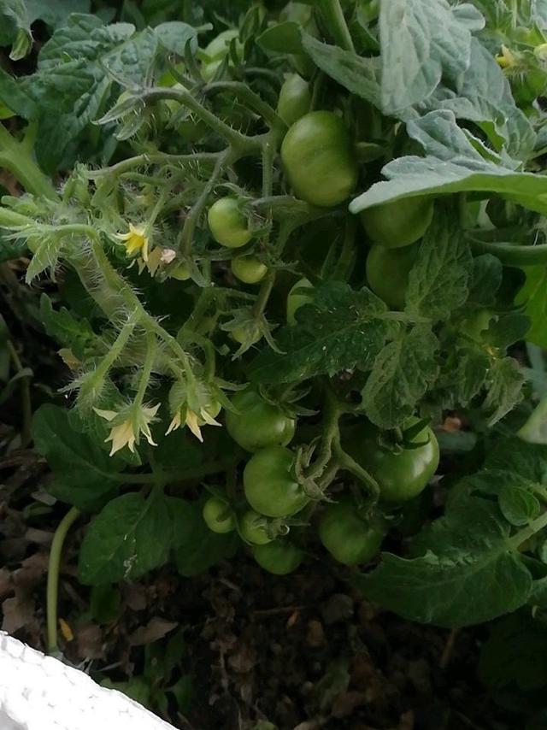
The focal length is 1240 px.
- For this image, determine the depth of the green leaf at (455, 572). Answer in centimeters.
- Around 56.8 cm.
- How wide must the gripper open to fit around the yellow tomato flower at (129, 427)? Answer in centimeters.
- Around 2.1 cm.
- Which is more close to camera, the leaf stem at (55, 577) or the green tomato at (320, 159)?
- The green tomato.
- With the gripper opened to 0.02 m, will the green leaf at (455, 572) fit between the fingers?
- No.
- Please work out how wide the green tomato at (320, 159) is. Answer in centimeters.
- Around 3.8 cm.
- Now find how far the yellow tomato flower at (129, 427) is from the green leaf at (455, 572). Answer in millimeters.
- Around 177 mm.
